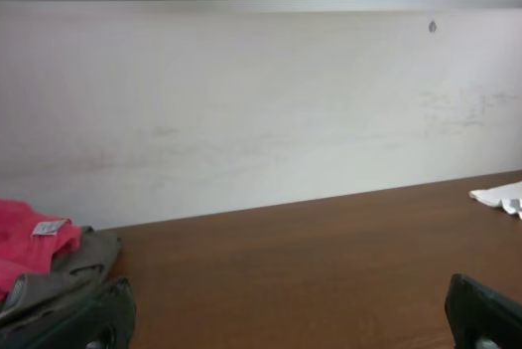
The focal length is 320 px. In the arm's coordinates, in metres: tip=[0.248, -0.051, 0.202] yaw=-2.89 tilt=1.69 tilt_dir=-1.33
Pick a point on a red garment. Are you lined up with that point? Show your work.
Red garment: pixel (15, 252)
Spot straight below the gripper: below the picture
Gap right in the picture: about -0.299 m
Gap up in the picture: about 0.217 m
Picture right, in the arm's axes = (cos(yaw), sin(yaw)) = (cos(-2.89), sin(-2.89)) = (-0.969, -0.249)
Picture up, in the arm's axes = (-sin(yaw), cos(yaw)) = (0.249, -0.969)
Move = gap right * picture right + gap up * picture up = -0.299 * (-0.969, -0.249) + 0.217 * (0.249, -0.969) = (0.344, -0.136) m
Goal = tip + move = (0.248, -0.051) + (0.344, -0.136) = (0.592, -0.187) m
Distance to move = sqrt(0.344^2 + (-0.136)^2) = 0.370 m
Lined up (within 0.02 m)? 0.370 >= 0.02, so no
